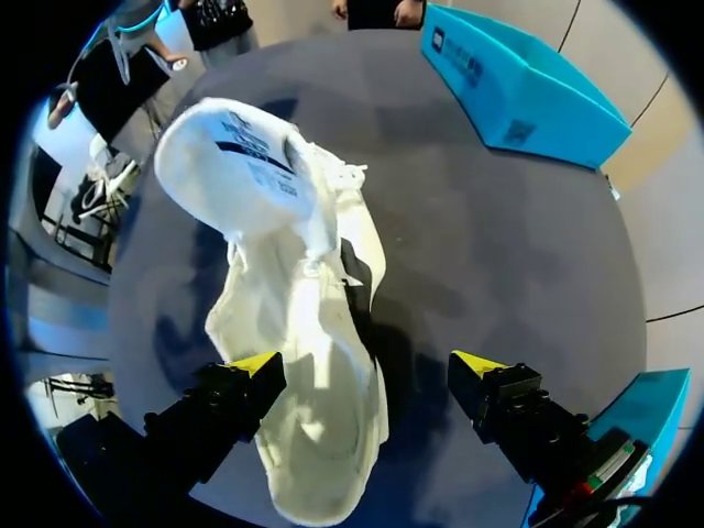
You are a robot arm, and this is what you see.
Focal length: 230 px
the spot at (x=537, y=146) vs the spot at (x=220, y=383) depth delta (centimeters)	17
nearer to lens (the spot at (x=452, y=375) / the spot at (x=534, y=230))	spot at (x=452, y=375)
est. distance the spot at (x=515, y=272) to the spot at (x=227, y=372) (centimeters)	25
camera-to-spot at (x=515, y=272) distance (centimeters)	21
